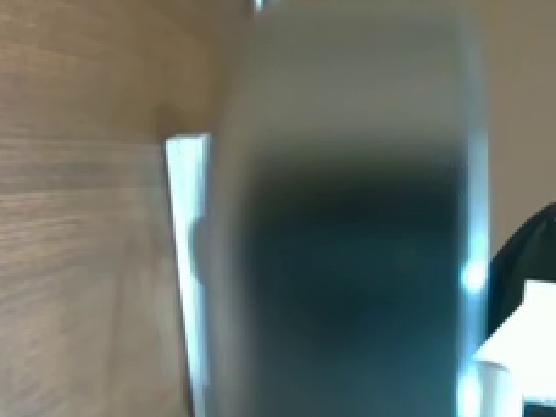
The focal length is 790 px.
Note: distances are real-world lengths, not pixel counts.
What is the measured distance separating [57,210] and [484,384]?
0.999ft

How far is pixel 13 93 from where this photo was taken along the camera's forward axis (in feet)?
1.217

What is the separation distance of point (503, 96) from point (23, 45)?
63.0cm

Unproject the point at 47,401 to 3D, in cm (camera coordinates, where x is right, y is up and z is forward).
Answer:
(-10.3, -8.8, 37.3)

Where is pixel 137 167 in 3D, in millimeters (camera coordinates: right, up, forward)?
(-83, 25, 499)

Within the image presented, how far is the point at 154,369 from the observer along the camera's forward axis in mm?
496

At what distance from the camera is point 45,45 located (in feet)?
1.319

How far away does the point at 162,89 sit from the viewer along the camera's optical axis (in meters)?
0.554

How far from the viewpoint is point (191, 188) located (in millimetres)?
551

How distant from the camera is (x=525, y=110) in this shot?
2.901ft

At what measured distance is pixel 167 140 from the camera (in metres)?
0.555

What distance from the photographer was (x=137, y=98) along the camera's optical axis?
1.670 ft

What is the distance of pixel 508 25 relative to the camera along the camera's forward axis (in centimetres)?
87.9

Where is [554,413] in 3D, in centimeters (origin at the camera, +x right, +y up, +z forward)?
(4.9, -3.6, 13.2)
